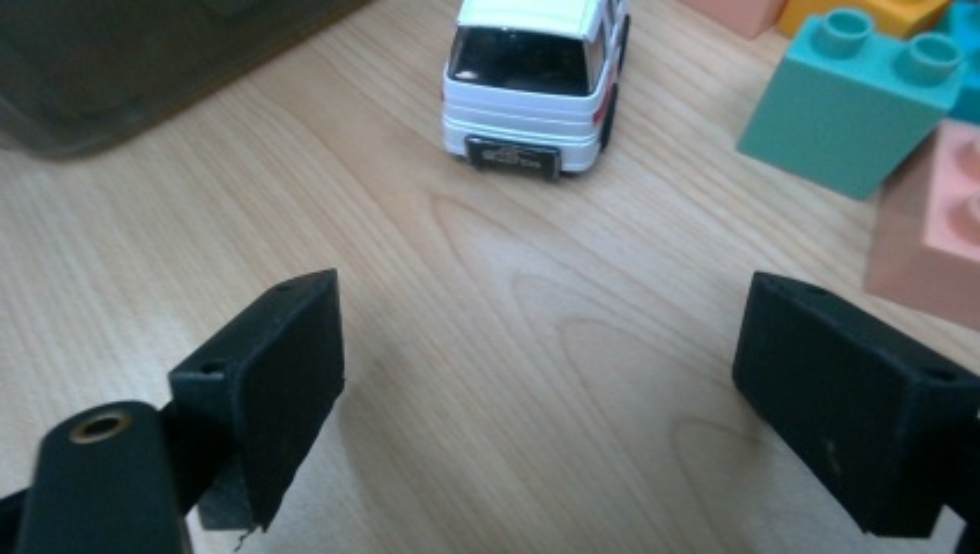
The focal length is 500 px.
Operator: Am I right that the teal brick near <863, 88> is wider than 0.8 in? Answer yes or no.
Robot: yes
